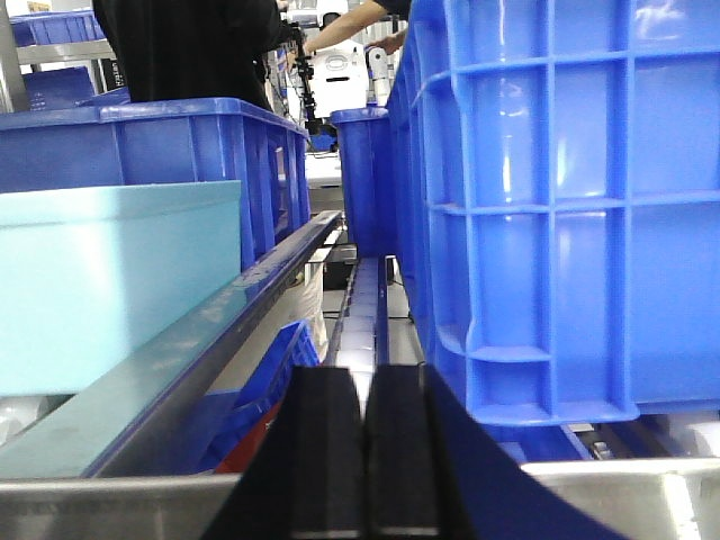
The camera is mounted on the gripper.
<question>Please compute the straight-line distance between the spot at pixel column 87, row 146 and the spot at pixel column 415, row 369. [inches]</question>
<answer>19.8 in</answer>
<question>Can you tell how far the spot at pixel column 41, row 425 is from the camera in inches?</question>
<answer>9.0 in</answer>
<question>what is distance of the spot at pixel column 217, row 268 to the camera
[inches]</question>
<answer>17.7 in</answer>
